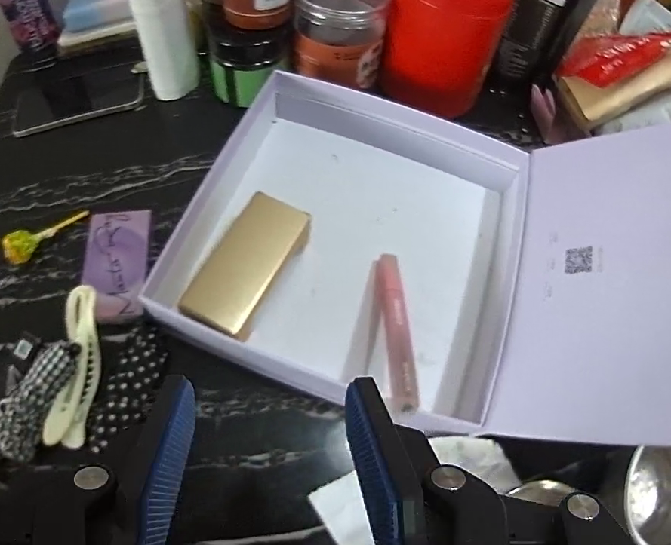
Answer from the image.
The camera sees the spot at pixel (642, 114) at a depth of 34.4 cm.
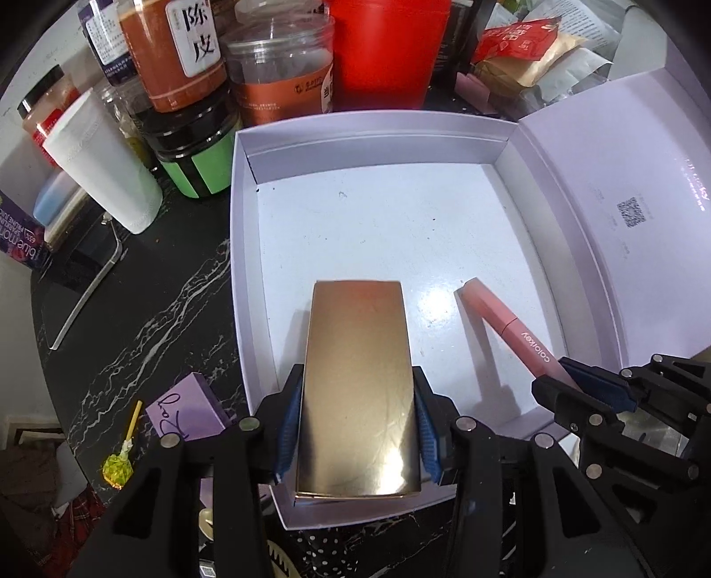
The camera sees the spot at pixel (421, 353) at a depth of 16.2 cm.
